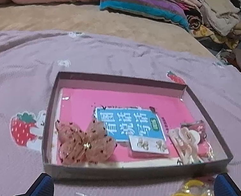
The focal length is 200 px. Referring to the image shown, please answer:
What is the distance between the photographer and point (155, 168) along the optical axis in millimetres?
250

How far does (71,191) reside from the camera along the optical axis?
22.9 cm

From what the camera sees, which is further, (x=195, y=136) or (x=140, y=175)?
(x=195, y=136)

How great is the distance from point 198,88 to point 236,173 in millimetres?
279

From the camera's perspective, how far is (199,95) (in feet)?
1.641

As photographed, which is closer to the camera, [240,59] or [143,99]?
[143,99]

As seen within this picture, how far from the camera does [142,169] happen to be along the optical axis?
0.806 feet

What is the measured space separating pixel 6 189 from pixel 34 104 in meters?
0.174

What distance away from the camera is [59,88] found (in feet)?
1.319

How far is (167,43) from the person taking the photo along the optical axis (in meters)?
0.850

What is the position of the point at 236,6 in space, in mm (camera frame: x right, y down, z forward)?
(1231, -1051, 1722)

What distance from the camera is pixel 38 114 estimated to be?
12.95 inches

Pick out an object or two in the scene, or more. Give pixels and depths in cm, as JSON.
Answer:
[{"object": "shallow tray", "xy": [56, 123], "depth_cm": 29.5}, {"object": "bow", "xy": [85, 144], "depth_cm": 26.6}]

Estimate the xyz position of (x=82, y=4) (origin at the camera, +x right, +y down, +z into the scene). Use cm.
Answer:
(-26.1, -63.3, 121.4)

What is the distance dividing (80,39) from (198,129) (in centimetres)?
46.4

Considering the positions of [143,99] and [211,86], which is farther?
[211,86]

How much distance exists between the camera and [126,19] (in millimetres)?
1056

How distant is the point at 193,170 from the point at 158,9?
1135 millimetres
